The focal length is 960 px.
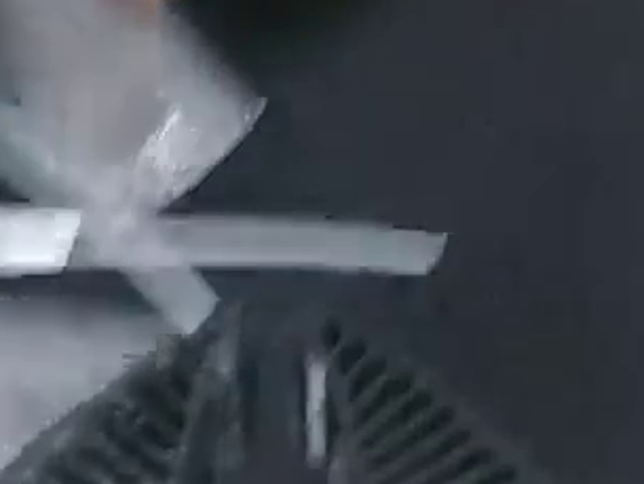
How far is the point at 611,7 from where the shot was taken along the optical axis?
252mm

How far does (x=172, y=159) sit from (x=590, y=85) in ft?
0.389

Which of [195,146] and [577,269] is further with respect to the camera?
[577,269]

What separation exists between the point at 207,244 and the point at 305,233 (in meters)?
0.024

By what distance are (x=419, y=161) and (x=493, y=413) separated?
0.073 m

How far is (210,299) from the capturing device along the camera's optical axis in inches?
8.91

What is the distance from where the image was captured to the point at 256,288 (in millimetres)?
231

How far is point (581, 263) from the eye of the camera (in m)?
0.262

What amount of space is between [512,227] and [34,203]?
121mm

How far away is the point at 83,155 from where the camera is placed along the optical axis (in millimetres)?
200

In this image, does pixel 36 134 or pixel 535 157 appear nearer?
pixel 36 134

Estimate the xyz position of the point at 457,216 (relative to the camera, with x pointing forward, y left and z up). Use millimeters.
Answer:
(247, -35, 7)

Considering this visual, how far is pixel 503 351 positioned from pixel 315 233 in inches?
2.54

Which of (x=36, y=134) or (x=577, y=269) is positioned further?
(x=577, y=269)

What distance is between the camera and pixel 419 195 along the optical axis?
0.242 metres

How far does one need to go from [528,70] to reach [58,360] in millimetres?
136

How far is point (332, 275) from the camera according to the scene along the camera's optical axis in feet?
0.779

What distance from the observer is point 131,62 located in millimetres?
189

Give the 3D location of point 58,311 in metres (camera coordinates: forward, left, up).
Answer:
(0.214, 0.058, -0.015)

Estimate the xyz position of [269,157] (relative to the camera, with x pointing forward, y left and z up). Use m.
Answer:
(0.226, 0.012, 0.020)

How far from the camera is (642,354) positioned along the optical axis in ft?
0.904
